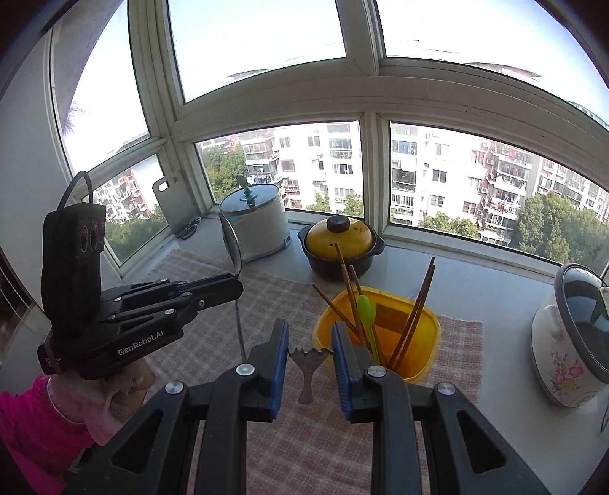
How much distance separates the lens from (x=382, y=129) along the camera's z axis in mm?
429

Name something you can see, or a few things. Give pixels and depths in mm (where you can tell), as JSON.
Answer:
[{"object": "metal fork", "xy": [307, 362]}, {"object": "yellow container", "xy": [423, 335], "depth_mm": 273}, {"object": "green spoon", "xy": [364, 308], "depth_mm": 289}, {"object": "pink sleeve", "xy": [34, 411]}]

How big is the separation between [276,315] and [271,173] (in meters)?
0.453

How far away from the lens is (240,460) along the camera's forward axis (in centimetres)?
4.3

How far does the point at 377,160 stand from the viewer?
1.571 feet

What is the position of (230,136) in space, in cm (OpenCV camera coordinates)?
(-25.0, -42.2, 65.6)

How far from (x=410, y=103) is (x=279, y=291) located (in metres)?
0.488

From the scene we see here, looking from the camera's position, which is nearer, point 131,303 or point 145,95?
point 131,303

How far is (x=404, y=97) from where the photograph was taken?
0.338 m

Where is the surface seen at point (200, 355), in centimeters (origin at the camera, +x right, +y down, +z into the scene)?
(-21.5, 18.3, 41.3)

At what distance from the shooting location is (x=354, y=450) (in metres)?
0.254

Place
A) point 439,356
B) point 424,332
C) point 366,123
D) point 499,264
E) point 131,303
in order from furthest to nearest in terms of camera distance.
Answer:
point 499,264
point 366,123
point 439,356
point 424,332
point 131,303

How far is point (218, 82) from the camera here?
50.5 cm

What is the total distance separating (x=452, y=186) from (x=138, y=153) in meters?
0.972

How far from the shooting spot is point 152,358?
41.3 centimetres

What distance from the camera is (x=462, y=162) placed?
0.412 metres

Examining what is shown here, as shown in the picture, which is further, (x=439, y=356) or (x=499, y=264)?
(x=499, y=264)

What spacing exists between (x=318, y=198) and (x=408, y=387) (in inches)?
25.87
